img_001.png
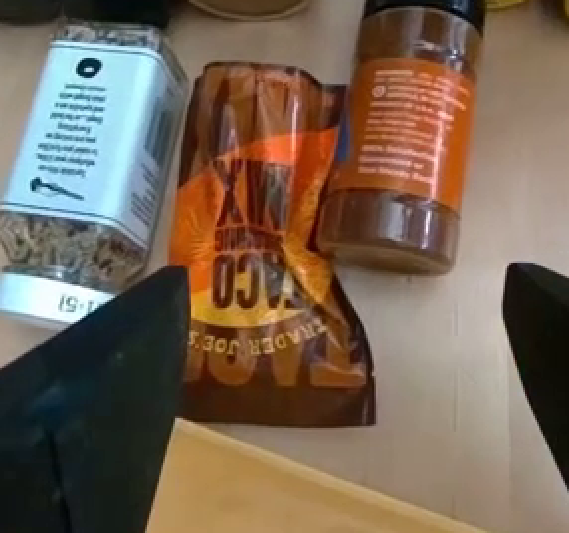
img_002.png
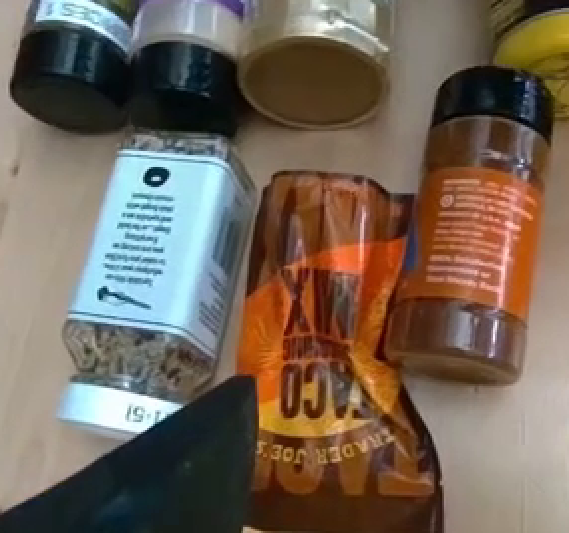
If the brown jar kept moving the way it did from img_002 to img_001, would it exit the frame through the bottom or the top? the top
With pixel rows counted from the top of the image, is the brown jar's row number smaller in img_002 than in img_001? no
